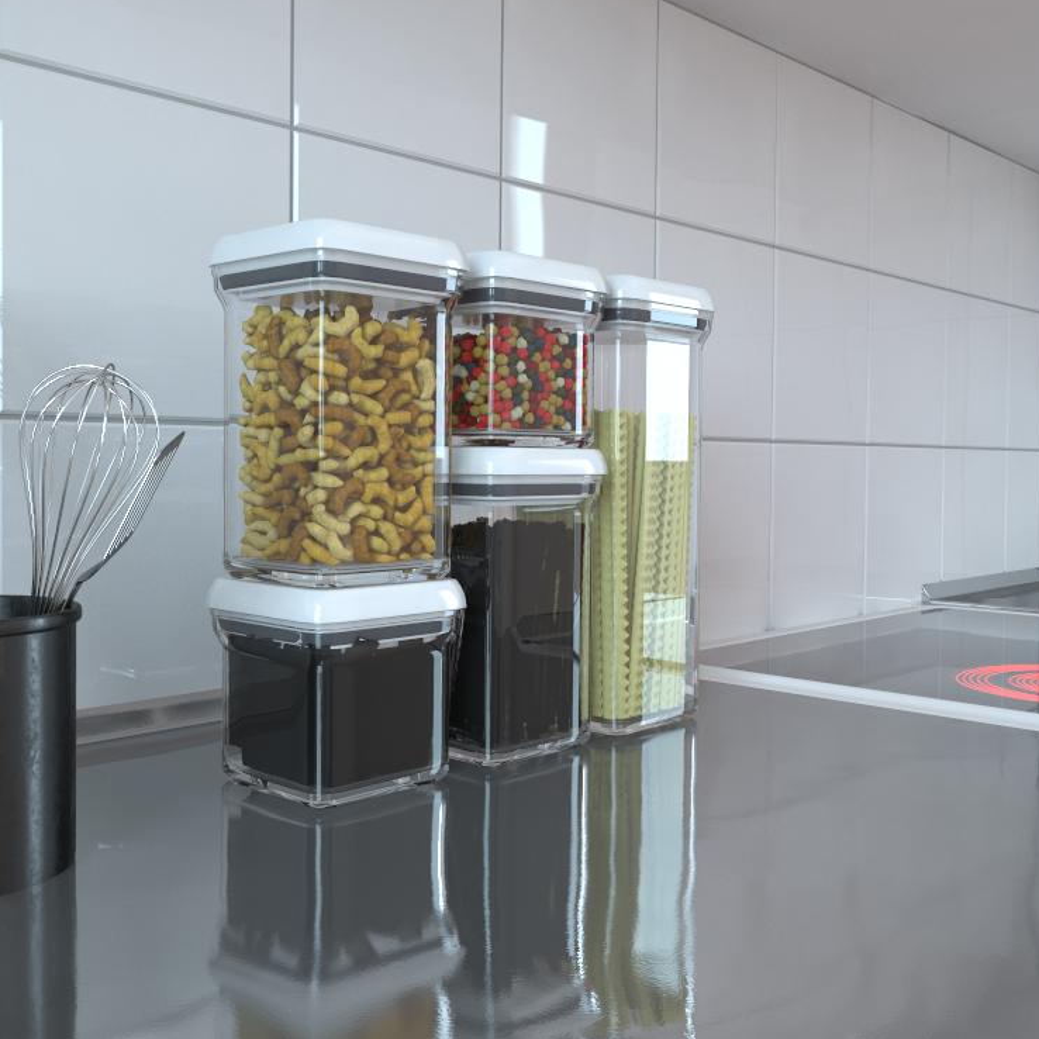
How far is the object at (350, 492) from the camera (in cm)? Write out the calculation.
Endpoints: (339, 221), (336, 805)
True span ≈ 31.8 cm
Apparent span = √((339 − 336)² + (805 − 221)²) = 584 px
Focal length ≈ 1250 px
Depth = focal length × true span / apparent span = 1250 × 31.8 / 584 = 68.1 cm
